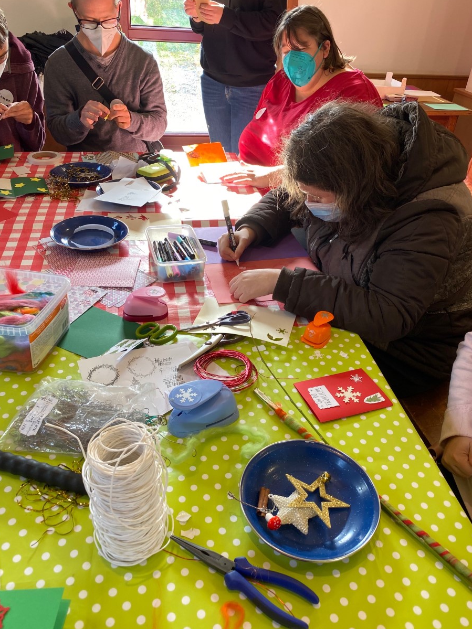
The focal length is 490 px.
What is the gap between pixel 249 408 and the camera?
96cm

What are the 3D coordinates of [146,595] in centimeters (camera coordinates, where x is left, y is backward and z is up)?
(12, -66, -38)

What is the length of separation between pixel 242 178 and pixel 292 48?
1.69ft

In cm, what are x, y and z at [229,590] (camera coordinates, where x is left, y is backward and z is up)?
(1, -67, -38)

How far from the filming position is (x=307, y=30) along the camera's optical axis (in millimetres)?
1842

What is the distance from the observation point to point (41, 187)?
1794 mm

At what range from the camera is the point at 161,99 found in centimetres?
232

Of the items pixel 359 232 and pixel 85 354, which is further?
pixel 359 232

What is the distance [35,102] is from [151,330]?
1.82 m

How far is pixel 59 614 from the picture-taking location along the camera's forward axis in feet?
2.07

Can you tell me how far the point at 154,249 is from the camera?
1359 mm

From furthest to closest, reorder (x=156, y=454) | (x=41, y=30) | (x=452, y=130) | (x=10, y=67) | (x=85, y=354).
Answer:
(x=452, y=130) → (x=41, y=30) → (x=10, y=67) → (x=85, y=354) → (x=156, y=454)

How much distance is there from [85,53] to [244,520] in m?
2.14

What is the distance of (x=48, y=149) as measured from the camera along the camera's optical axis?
3.65 m

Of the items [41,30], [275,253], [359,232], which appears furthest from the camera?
[41,30]

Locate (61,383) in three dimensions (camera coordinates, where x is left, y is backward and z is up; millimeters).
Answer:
(343, -971, -136)

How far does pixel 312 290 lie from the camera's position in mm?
1200

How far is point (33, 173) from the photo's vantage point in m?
1.92

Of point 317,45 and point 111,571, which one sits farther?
point 317,45

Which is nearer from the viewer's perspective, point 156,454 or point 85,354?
point 156,454

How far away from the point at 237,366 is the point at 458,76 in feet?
13.1

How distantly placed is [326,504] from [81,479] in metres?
0.39

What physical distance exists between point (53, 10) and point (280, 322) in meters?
3.10
